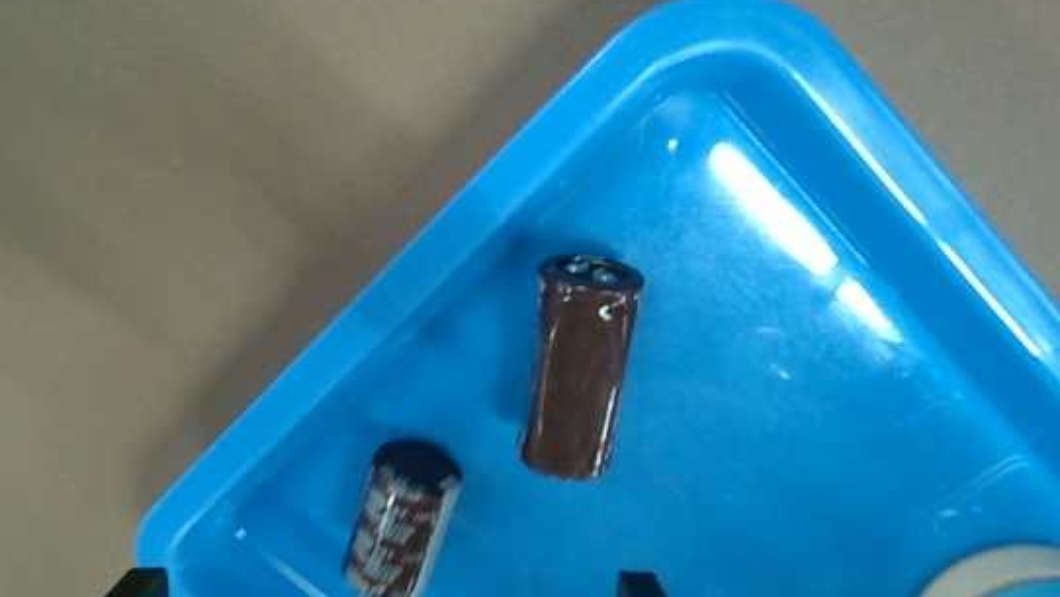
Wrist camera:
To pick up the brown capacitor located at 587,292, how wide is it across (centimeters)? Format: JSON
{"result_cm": 2.5}

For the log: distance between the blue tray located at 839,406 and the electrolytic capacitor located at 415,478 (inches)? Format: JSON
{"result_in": 5.3}

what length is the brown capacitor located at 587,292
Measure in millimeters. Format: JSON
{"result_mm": 65}

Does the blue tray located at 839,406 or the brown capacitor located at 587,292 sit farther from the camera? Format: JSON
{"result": "blue tray"}

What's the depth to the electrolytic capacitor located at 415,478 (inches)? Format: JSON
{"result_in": 9.2}

